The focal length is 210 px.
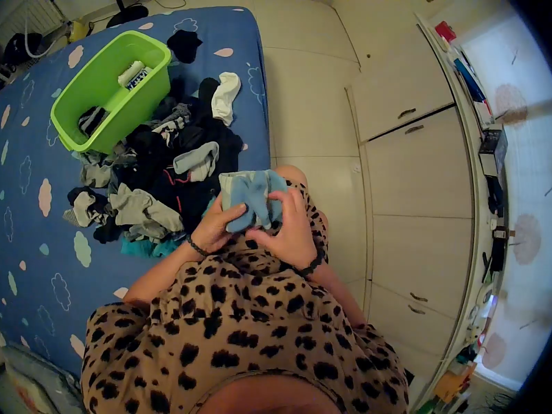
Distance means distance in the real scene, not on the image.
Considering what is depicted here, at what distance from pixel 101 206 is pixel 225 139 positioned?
0.41 meters

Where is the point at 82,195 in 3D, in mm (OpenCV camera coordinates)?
(-537, -30, 411)

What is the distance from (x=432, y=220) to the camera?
3.148 ft

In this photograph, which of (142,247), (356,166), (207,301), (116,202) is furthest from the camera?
(356,166)

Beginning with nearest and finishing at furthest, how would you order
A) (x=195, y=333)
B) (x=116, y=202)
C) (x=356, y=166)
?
1. (x=195, y=333)
2. (x=116, y=202)
3. (x=356, y=166)

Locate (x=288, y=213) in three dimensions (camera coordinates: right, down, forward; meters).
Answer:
(0.022, 0.012, 0.363)

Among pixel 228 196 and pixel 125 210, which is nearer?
pixel 228 196

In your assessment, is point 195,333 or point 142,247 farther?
point 142,247

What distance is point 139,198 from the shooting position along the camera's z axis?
0.43m

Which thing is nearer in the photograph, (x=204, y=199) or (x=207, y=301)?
(x=207, y=301)

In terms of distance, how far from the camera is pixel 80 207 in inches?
16.69

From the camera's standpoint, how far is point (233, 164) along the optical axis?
0.57m

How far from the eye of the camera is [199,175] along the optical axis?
486mm

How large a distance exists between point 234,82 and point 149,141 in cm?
29.2

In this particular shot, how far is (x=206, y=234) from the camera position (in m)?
0.36

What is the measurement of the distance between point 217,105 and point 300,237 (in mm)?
413

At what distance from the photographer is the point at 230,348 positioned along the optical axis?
0.649ft

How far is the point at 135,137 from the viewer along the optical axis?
464mm

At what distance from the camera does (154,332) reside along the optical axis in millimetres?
194

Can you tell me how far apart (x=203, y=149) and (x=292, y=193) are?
26.8cm

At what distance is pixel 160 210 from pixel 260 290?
0.939ft

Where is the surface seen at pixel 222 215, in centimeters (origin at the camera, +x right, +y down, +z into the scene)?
(-9.2, 1.5, 35.7)

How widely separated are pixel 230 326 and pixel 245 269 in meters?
0.17
